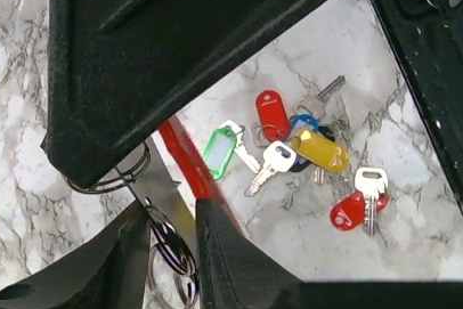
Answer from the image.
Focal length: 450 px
<question>Shifting my gaze from the green tag at (221, 144) to the yellow key at (310, 144) in this shot, do my eyes move right or left?</question>
<answer>Right.</answer>
<question>Which side of the green tag at (221, 144), right or left in the camera view, faces away from the yellow key at (310, 144)?</question>
<answer>Left.</answer>
